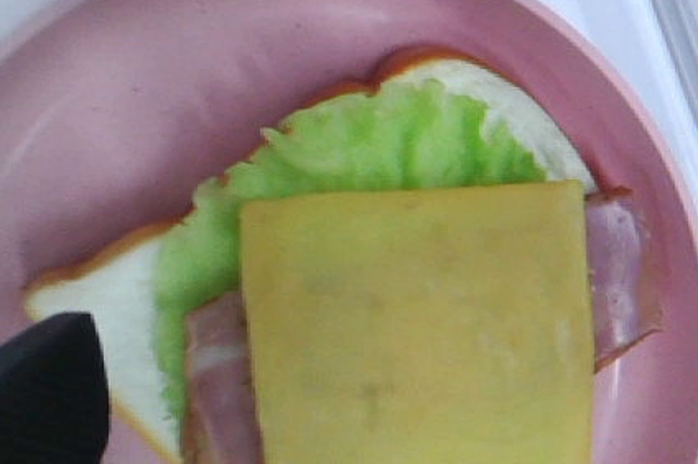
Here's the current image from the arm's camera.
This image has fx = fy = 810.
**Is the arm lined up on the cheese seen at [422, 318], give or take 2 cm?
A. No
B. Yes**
A

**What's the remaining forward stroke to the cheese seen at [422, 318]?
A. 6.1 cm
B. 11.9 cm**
A

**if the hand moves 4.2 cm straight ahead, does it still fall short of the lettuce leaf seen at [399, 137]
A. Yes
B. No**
A

